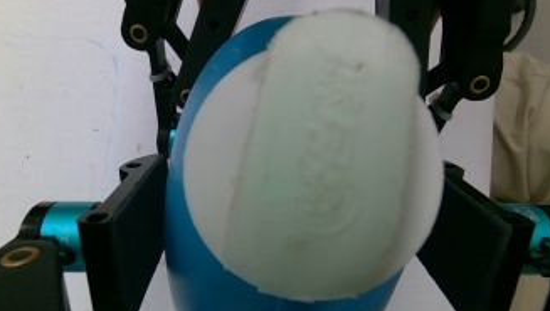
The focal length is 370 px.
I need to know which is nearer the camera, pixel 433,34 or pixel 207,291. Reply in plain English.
Looking at pixel 433,34 and pixel 207,291, the camera sits closer to pixel 207,291.
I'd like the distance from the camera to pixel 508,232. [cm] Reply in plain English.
Pixel 508,232 has a depth from the camera of 7.3cm.
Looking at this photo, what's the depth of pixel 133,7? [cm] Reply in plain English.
In this image, the depth of pixel 133,7 is roughly 9.8cm.
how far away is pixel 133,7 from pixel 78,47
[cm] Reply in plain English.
The actual distance between pixel 78,47 and pixel 133,7 is close to 24.1cm.
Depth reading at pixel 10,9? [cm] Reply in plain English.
Along the camera's viewing axis, pixel 10,9 is 30.1cm out.
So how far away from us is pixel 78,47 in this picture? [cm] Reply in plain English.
Pixel 78,47 has a depth from the camera of 29.8cm.
